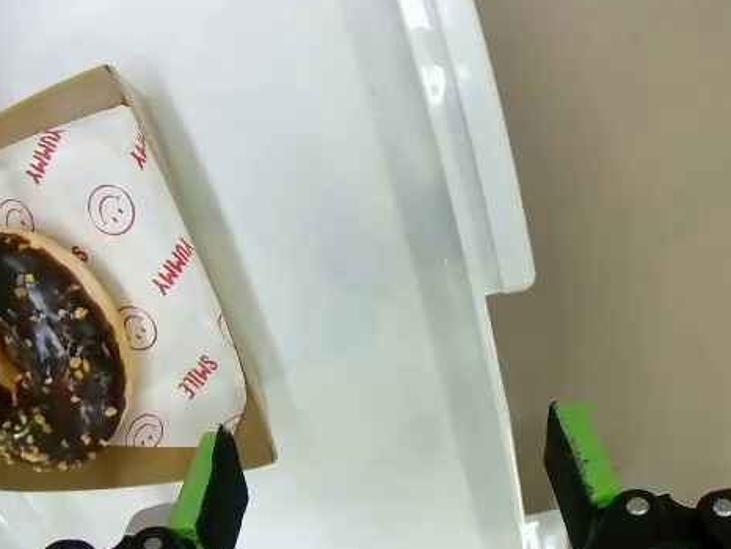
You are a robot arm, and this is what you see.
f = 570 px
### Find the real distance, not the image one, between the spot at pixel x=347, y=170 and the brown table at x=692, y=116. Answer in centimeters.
It comes to 11.6 cm.

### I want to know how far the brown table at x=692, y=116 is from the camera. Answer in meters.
Approximately 0.162 m.

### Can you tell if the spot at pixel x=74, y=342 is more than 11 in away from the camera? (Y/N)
N

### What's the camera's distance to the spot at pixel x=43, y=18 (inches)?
That's 5.9 in.

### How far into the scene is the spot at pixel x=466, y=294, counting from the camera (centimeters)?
It's roughly 17.6 cm from the lens.

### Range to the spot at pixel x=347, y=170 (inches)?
I'd estimate 6.6 in.

